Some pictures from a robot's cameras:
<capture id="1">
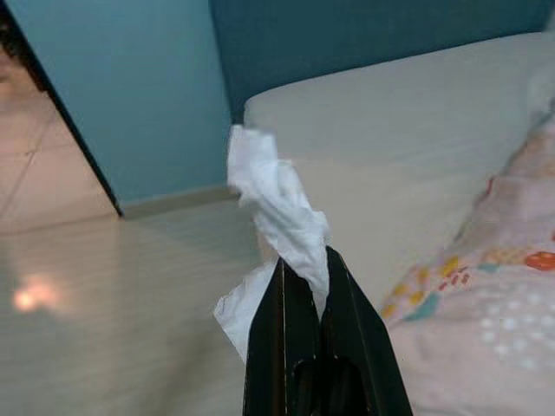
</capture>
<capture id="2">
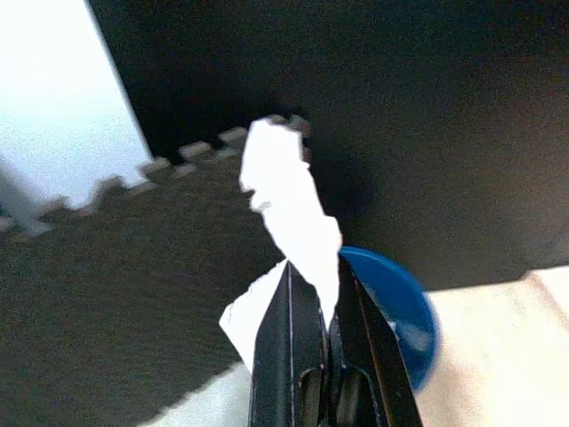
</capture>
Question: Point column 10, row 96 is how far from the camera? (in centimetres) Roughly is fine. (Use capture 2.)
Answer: 55 centimetres

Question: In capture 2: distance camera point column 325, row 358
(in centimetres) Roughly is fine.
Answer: 7 centimetres

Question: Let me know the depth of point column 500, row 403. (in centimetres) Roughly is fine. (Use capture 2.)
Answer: 69 centimetres

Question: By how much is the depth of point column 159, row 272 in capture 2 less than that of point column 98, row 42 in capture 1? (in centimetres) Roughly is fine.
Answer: 40 centimetres

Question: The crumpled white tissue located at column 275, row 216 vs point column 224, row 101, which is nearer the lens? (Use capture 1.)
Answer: the crumpled white tissue located at column 275, row 216

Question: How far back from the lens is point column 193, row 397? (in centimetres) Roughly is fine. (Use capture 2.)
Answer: 69 centimetres

